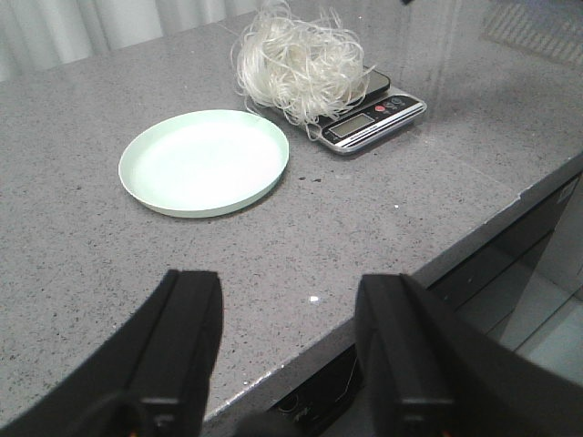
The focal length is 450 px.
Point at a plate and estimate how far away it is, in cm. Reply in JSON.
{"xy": [203, 163], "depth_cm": 50.0}
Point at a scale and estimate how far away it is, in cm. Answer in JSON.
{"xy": [387, 108], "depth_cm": 54.2}
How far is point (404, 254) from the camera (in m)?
0.40
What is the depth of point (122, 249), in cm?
41.4
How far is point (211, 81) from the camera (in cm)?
66.3
